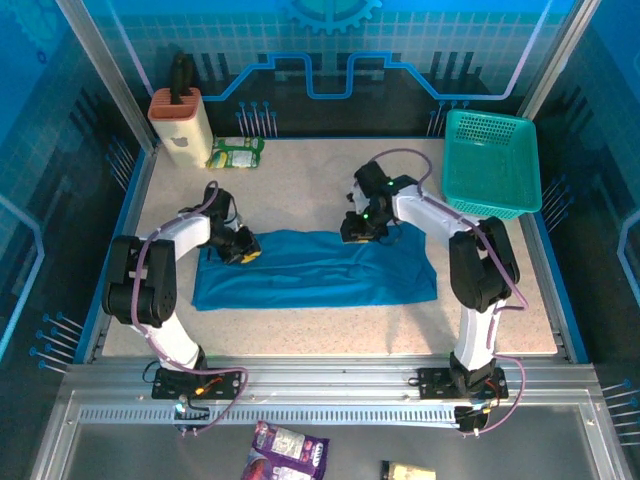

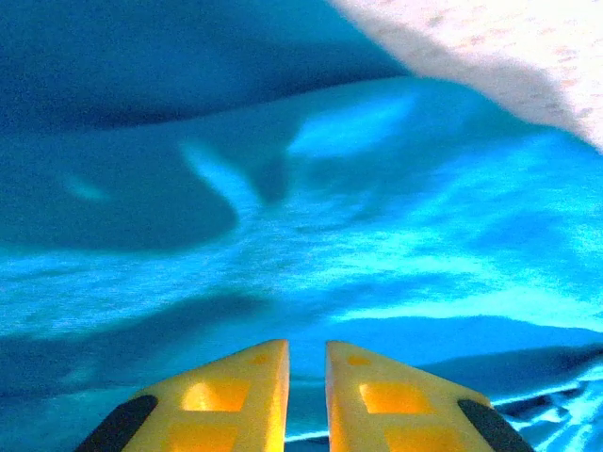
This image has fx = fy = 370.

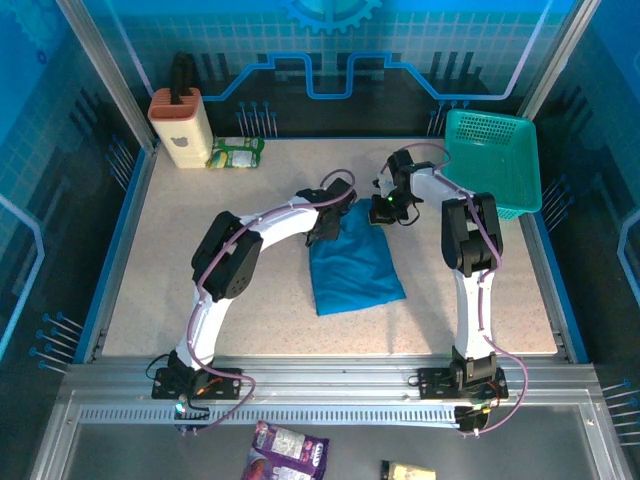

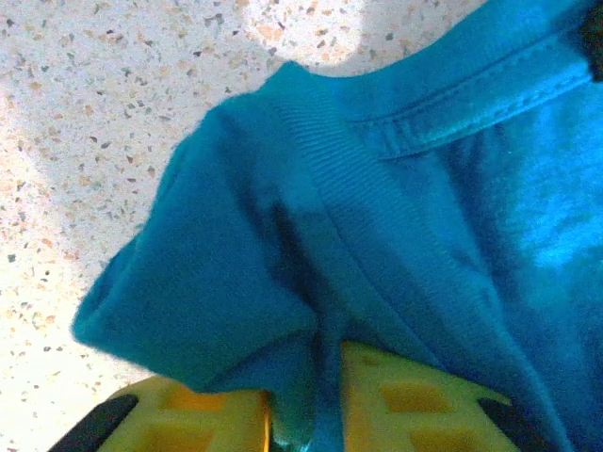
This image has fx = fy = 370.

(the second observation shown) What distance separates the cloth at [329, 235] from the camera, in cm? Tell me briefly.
9.0cm or so.
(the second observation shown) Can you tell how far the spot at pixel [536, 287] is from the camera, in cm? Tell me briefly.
Around 13.5cm.
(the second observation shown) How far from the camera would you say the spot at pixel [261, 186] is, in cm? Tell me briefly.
Close to 7.7cm.
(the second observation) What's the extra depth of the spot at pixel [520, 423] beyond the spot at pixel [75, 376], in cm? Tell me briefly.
12.7cm behind.
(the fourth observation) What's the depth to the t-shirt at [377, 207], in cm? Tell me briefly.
Around 8.3cm.
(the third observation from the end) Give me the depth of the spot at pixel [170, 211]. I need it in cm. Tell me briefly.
I'd estimate 7.5cm.
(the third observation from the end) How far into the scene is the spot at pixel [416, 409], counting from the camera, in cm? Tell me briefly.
Depth: 6.7cm.
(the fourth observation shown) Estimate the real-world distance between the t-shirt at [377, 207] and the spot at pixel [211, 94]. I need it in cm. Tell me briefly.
It comes to 6.4cm.
